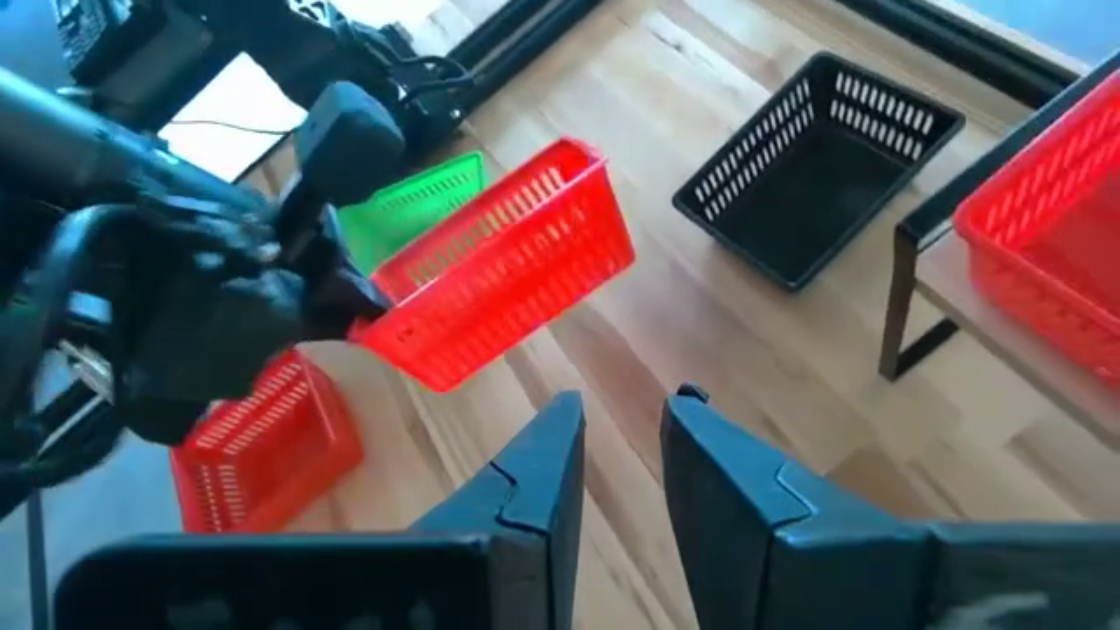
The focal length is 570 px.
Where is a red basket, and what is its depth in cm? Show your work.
Position in the image: (531, 245)
Edge pixels: (379, 352), (611, 190)
Size in the image = sqrt((611 - 379)**2 + (352 - 190)**2) = 283 px
Actual size ~ 13.9 cm
Distance from the camera = focal length * actual size / size in the image = 570 * 13.9 / 283 = 28.0 cm
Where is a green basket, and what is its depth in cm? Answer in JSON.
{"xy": [382, 221], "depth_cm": 53.3}
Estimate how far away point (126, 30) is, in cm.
76.8
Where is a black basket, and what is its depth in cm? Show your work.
Position in the image: (837, 140)
Edge pixels: (764, 107), (872, 215)
Size in the image = sqrt((872 - 764)**2 + (215 - 107)**2) = 153 px
Actual size ~ 10.9 cm
Distance from the camera = focal length * actual size / size in the image = 570 * 10.9 / 153 = 40.6 cm
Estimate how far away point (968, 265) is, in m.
0.23
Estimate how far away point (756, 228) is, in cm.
43.2
